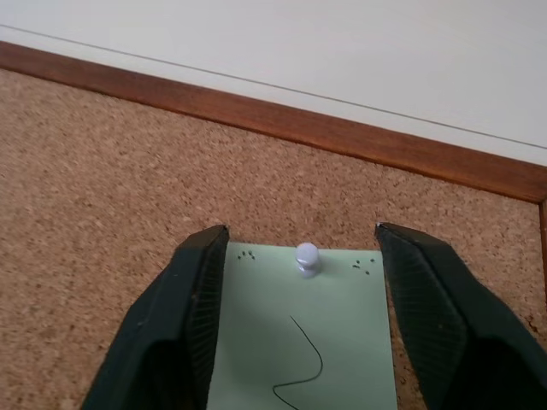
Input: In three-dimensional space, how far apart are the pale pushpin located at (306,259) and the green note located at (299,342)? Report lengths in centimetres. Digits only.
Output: 2.3
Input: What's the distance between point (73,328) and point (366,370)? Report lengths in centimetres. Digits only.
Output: 8.4
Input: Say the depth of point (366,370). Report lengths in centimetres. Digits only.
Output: 8.9
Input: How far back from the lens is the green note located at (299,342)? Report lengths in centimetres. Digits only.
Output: 9.4
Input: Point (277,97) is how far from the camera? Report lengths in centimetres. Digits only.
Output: 16.9
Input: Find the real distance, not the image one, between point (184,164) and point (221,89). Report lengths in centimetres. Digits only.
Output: 6.1
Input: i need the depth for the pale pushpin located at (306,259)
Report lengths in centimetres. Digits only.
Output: 9.6
